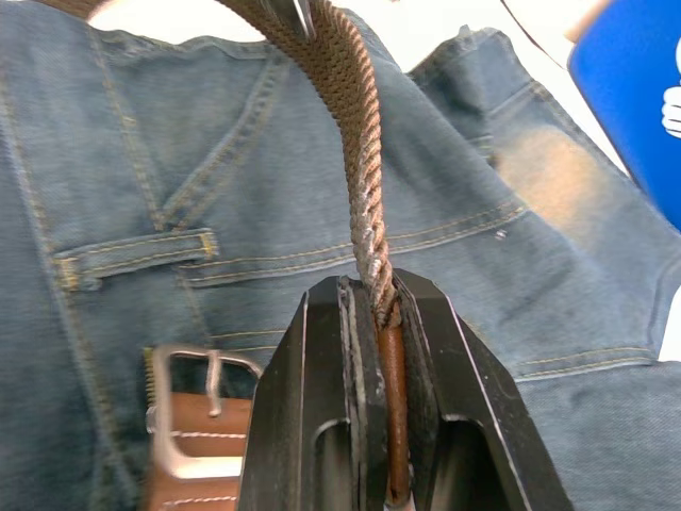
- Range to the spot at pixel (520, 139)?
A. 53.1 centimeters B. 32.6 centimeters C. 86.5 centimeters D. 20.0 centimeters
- B.
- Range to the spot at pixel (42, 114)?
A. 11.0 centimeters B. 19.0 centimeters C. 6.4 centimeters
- B.
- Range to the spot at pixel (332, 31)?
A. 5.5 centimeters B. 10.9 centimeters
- B.
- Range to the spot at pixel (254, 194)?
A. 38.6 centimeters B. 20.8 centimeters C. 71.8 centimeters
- B.
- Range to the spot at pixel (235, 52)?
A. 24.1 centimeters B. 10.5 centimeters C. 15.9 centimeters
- A.
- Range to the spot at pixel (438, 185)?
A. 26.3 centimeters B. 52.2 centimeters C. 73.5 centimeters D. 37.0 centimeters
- A.
